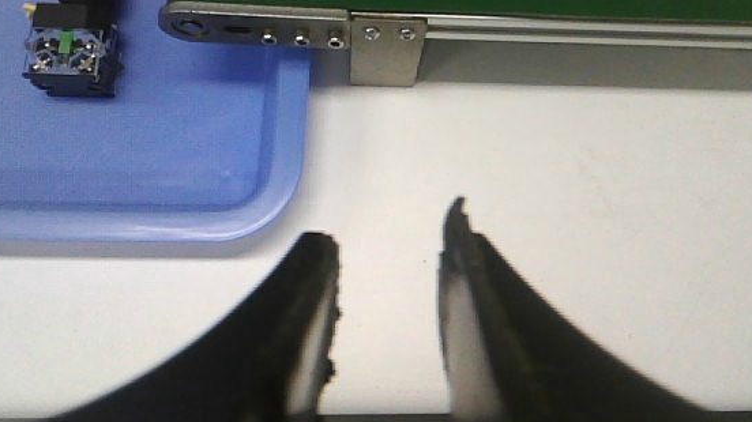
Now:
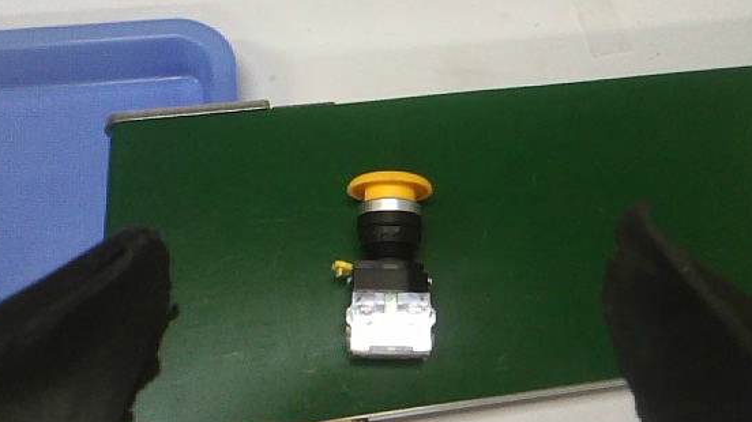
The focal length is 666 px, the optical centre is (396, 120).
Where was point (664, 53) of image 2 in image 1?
out of view
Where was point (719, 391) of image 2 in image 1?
on the gripper
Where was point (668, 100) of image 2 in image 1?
out of view
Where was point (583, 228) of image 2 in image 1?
out of view
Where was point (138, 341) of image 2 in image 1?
on the gripper
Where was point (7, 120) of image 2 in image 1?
out of view
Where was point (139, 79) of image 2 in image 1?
out of view
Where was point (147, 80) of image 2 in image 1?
out of view
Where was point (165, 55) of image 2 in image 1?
out of view
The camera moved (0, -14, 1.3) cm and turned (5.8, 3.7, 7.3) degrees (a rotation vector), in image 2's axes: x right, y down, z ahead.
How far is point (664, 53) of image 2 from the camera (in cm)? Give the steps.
Same point in image 1: out of view, so can't triangulate
Depth by eye ≈ 44.2 cm
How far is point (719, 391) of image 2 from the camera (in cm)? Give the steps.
Same point in image 1: it moves with the camera, so can't triangulate
Depth by eye ≈ 7.9 cm
